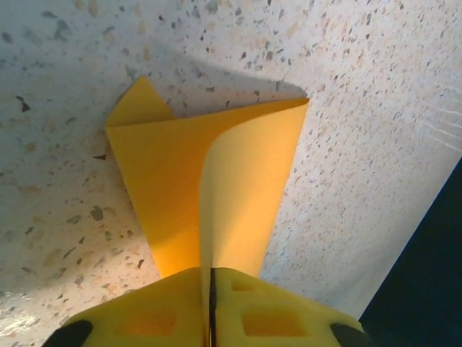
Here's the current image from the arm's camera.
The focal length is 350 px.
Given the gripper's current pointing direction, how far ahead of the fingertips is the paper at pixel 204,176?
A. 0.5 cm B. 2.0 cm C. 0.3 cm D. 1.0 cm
B.
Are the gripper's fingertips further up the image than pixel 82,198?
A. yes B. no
B.
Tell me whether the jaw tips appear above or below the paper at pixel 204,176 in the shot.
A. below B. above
A.
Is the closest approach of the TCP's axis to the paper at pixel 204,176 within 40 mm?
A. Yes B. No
A.
